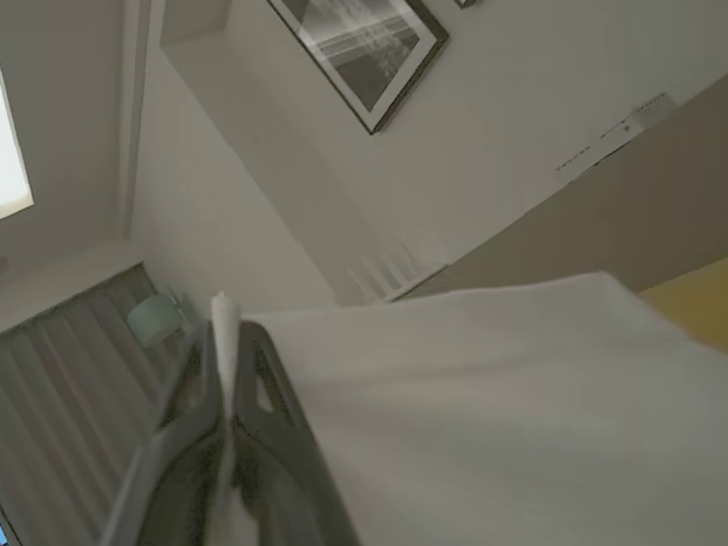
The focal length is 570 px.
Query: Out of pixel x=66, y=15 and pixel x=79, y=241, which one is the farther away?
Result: My answer is pixel x=79, y=241.
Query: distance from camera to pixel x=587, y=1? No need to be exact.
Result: Around 126 cm.
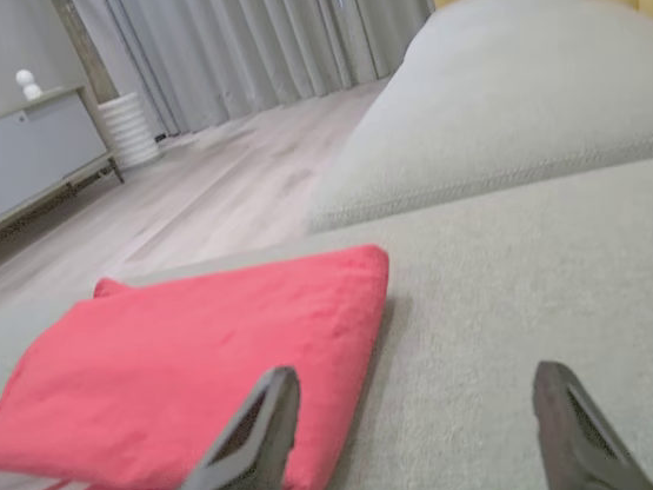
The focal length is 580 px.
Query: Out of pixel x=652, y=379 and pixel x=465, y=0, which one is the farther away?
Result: My answer is pixel x=465, y=0.
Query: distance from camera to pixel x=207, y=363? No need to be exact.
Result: Around 24 cm.
